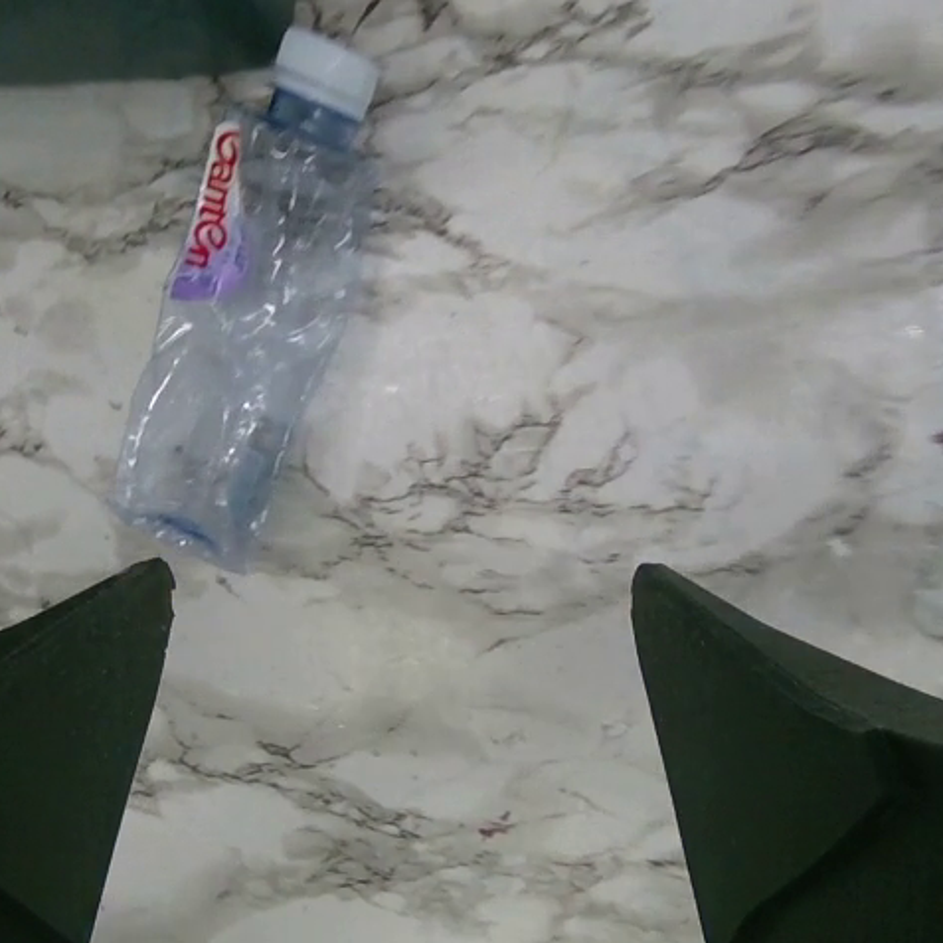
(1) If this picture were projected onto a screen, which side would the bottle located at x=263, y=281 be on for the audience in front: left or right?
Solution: Left.
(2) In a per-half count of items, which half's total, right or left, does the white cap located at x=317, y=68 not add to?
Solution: Right.
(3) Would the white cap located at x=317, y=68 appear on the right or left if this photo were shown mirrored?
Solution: Right.
